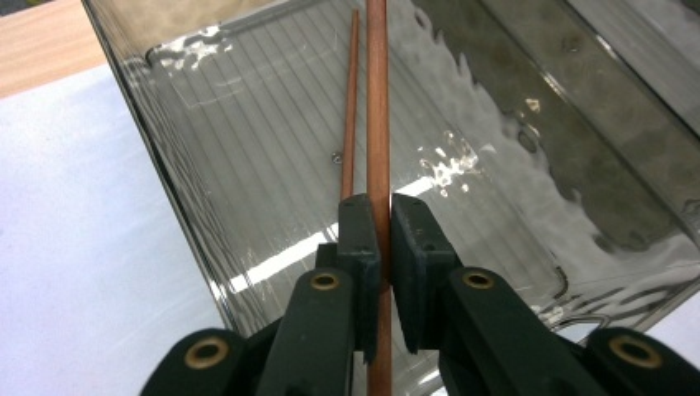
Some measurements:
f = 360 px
Give me the range from the camera to the slim brown wooden chopstick at 378,99.
Answer:
8.9 centimetres
What's the camera depth reading for pixel 454,84?
Answer:
20.3 centimetres
Does pixel 628,167 or pixel 25,53 sit farther from the camera?
Answer:
pixel 25,53
Tell me the distance between pixel 25,53 and the slim brown wooden chopstick at 378,99.
Answer:
27.4 centimetres
